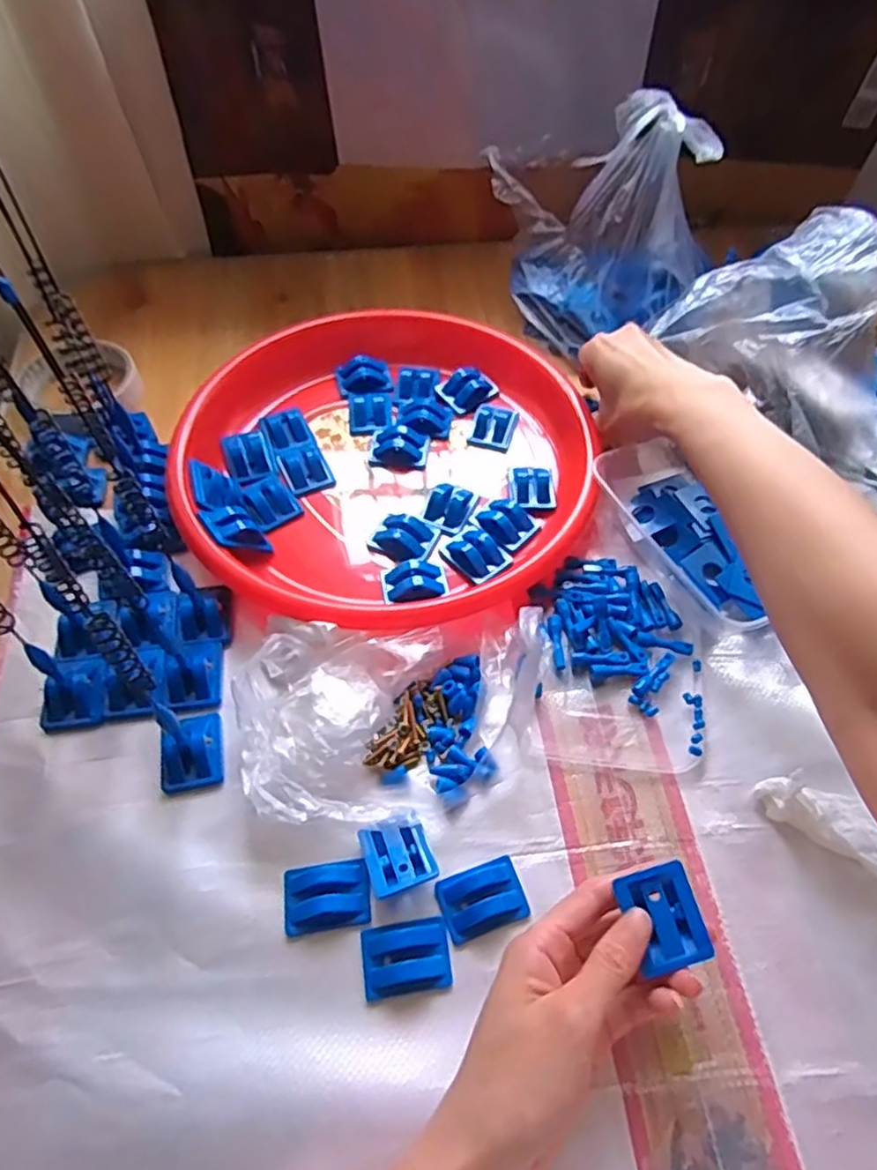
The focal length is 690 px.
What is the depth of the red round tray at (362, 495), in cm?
50.0
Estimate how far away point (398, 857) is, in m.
0.36
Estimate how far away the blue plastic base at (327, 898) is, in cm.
36.5
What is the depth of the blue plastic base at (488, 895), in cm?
36.9
